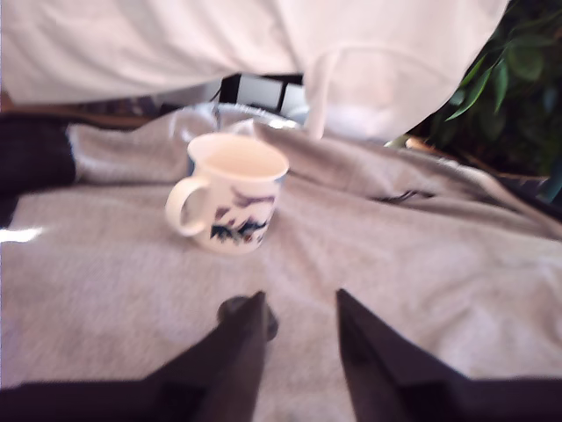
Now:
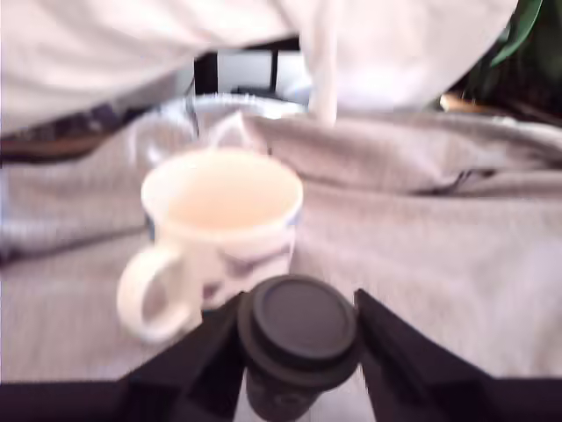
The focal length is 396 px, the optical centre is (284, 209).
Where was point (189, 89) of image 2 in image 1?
[214, 98]
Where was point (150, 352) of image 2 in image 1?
[174, 246]
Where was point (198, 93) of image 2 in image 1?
[222, 101]
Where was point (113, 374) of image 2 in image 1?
[152, 249]
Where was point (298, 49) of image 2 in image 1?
[301, 84]
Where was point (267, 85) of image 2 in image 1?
[274, 106]
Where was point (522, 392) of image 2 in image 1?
on the gripper
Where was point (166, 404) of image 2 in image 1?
on the gripper
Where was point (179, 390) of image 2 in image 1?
on the gripper
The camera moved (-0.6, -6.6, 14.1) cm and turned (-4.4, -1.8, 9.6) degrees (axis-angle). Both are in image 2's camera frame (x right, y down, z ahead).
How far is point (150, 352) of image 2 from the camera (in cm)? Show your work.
Same point in image 1: (174, 246)
Lens distortion: small
Corrected for the turn = (174, 246) rotated by (4.4, 1.8, -9.6) degrees = (193, 232)
Parallax in y = 232 - 352 = -120 px
Pixels from centre = 232 - 209 = 23 px
Depth = (focal length * move down - pixels from centre * move ahead) / parallax = (396 * (-6.6) - 23 * 14.1) / (-120) = (-2613.6 - 324.3) / (-120) = -2937.9 / (-120) = 24.5 cm
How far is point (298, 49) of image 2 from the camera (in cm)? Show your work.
Same point in image 1: (301, 84)
Lens distortion: small
Corrected for the turn = (301, 84) rotated by (4.4, 1.8, -9.6) degrees = (290, 47)
Parallax in x = 290 - 298 = -8 px, too small to triangulate
Depth: about 46.3 cm
